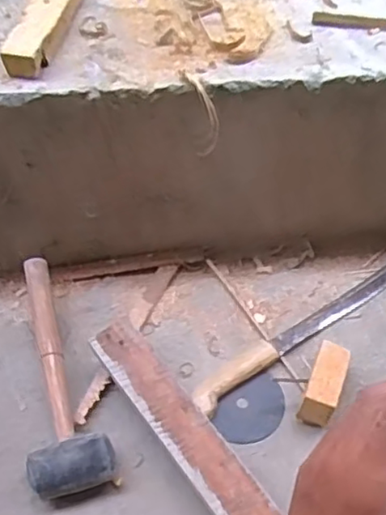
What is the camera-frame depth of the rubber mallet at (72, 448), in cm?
76.9
